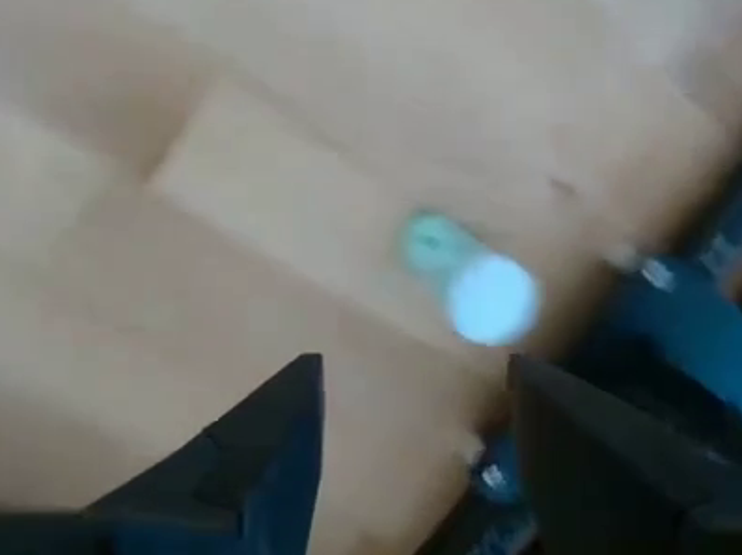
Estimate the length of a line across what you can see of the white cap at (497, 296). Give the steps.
Actual size ≈ 2.7 cm
Endpoints: (460, 334), (524, 270)
Size in the image = √((524 − 460)² + (334 − 270)²) = 91 px
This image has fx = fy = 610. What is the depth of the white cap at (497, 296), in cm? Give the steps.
Depth = focal length × actual size / size in the image = 610 × 2.7 / 91 = 18.1 cm
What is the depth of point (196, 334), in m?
0.227
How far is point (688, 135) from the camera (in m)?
0.246
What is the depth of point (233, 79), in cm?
19.8
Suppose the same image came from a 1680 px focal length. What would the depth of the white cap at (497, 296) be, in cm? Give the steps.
Depth = focal length × actual size / size in the image = 1680 × 2.7 / 91 = 49.8 cm
